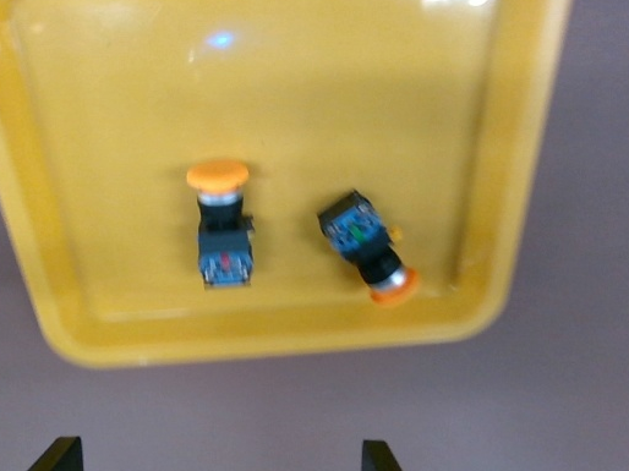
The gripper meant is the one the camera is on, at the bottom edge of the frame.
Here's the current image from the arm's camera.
Input: Which direction along each gripper axis, and how far, to get the fingertips on the yellow tray at (400,92)? Measure in cm.
Output: For the jaws to reach the yellow tray at (400,92), they need to travel 10.2cm right, 16.0cm up and 15.3cm forward.
